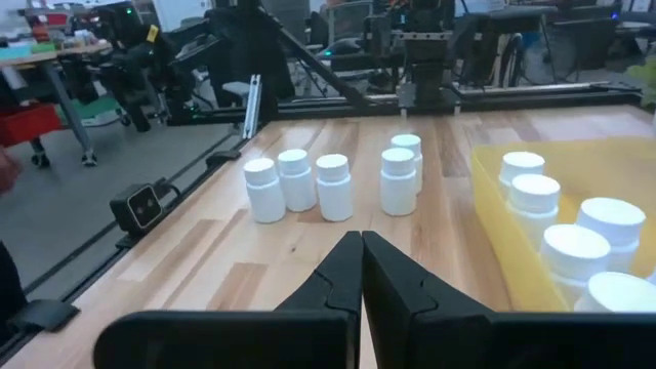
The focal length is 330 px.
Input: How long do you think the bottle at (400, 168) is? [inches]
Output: approx. 3.1 inches
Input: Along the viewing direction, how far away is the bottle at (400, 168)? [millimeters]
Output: approx. 358 millimeters
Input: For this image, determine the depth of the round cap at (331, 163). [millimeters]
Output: approx. 366 millimeters
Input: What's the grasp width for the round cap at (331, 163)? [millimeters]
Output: approx. 32 millimeters
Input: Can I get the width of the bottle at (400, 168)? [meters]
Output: approx. 0.038 meters
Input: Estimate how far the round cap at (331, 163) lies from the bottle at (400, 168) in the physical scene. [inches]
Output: approx. 2.9 inches
